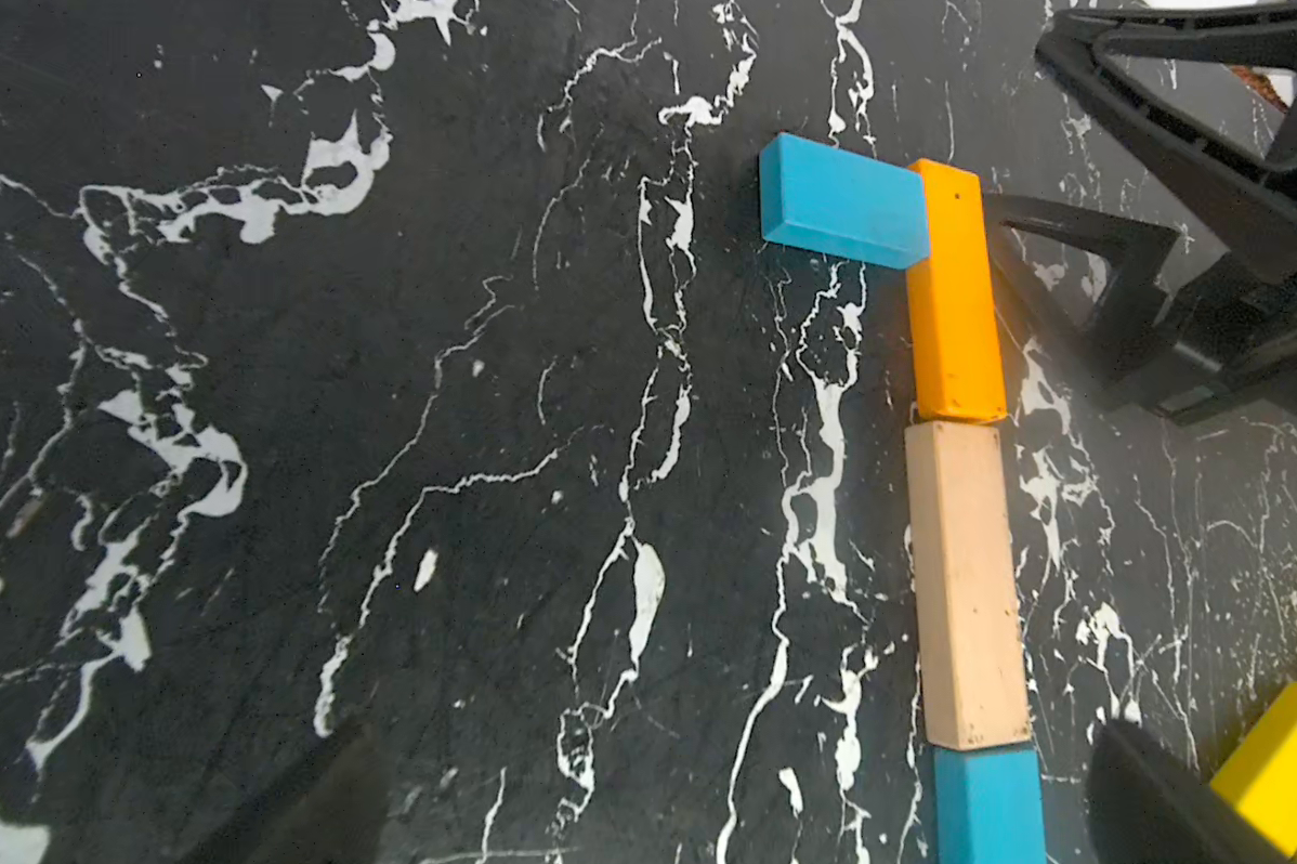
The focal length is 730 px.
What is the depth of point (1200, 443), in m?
0.325
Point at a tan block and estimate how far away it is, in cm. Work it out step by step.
Location: (972, 665)
Edge pixels: (914, 588), (1013, 580)
Span in pixels = sqrt((1013 - 914)^2 + (588 - 580)^2) = 99 px
True span ≈ 3.2 cm
Depth = focal length * true span / span in pixels = 730 * 3.2 / 99 = 23.6 cm
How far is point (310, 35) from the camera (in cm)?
18.3
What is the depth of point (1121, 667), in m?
0.267
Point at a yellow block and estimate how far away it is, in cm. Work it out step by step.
Location: (958, 367)
Edge pixels: (940, 164), (963, 421)
Span in pixels = sqrt((963 - 940)^2 + (421 - 164)^2) = 258 px
True span ≈ 8.8 cm
Depth = focal length * true span / span in pixels = 730 * 8.8 / 258 = 24.9 cm
